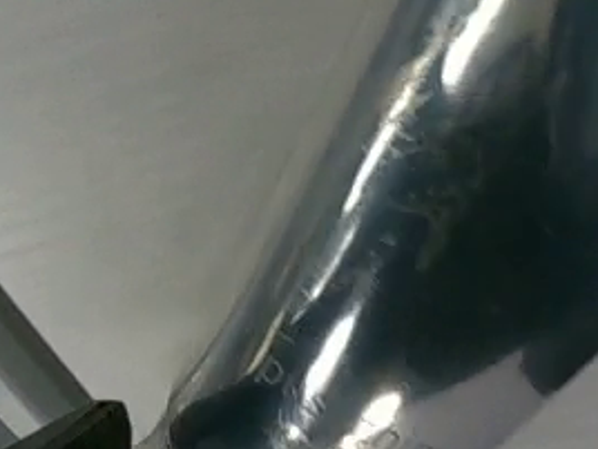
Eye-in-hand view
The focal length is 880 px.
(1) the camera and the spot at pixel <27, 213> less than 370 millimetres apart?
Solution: Yes.
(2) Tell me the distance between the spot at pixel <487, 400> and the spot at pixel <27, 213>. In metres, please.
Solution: About 0.091 metres.
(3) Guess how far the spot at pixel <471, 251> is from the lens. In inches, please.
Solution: About 4.5 inches.
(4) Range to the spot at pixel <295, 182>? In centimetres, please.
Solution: About 15.2 centimetres.
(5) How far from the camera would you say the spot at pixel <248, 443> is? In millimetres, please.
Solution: About 135 millimetres.
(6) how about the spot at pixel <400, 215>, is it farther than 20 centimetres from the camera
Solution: No.
